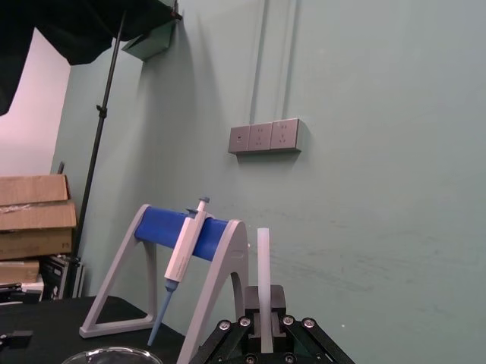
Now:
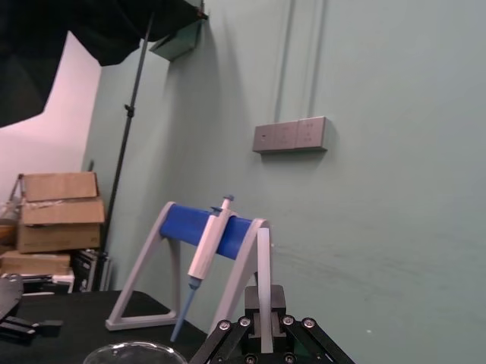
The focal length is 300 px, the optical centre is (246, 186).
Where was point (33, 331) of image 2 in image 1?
[1, 342]
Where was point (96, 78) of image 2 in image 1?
[65, 77]
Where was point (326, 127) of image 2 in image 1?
[300, 128]
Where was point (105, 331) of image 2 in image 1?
[79, 339]
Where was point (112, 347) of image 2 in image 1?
[87, 354]
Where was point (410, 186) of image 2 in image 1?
[379, 186]
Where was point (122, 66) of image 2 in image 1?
[93, 65]
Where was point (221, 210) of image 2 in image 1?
[197, 212]
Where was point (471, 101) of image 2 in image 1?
[432, 105]
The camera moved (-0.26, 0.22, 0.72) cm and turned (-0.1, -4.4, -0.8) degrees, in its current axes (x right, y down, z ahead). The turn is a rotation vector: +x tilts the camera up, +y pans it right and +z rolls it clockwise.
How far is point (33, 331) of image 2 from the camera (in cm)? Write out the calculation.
Match in image 1: (1, 342)
Lens distortion: small
Without the rotation = (1, 342) rotated by (0.1, 4.4, 0.8) degrees = (35, 329)
Disparity in x = 35 - 33 = 2 px, too small to triangulate
Estimated depth: about 33.8 cm
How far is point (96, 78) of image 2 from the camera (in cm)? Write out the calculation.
Match in image 1: (65, 77)
Lens distortion: small
Without the rotation = (65, 77) rotated by (0.1, 4.4, 0.8) degrees = (96, 79)
Disparity in y = 79 - 78 = 1 px, too small to triangulate
Estimated depth: about 251.7 cm
